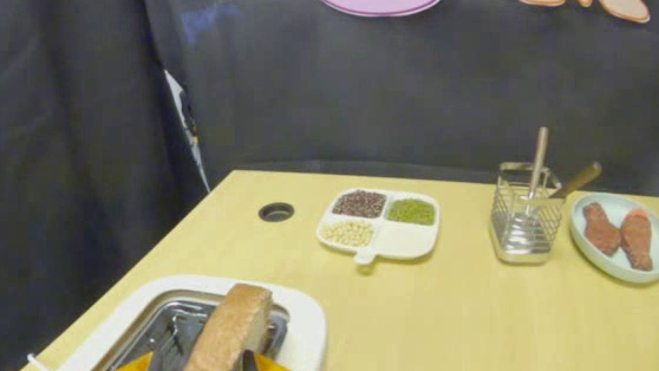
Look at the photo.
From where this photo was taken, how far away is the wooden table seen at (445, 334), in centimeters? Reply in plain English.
The camera is separated from the wooden table seen at (445, 334) by 38.1cm.
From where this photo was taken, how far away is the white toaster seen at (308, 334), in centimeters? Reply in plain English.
The camera is separated from the white toaster seen at (308, 334) by 19.1cm.
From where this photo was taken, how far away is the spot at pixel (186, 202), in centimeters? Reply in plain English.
The camera is separated from the spot at pixel (186, 202) by 91.1cm.
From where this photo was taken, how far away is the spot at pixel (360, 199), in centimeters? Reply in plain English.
The camera is separated from the spot at pixel (360, 199) by 64.3cm.
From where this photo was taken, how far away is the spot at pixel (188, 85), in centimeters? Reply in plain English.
The camera is separated from the spot at pixel (188, 85) by 84.2cm.
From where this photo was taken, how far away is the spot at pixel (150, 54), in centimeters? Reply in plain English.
The camera is separated from the spot at pixel (150, 54) by 76.8cm.
